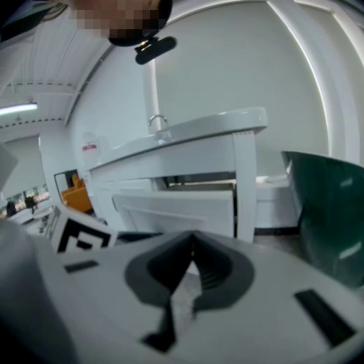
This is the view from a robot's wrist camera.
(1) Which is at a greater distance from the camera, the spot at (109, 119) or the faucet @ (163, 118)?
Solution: spot at (109, 119)
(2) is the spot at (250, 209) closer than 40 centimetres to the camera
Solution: Yes
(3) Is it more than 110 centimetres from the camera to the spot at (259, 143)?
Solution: No
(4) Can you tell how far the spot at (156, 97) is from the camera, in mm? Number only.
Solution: 930
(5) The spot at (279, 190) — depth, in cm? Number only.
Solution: 53.3
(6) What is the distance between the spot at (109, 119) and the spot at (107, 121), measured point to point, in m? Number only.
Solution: 0.069
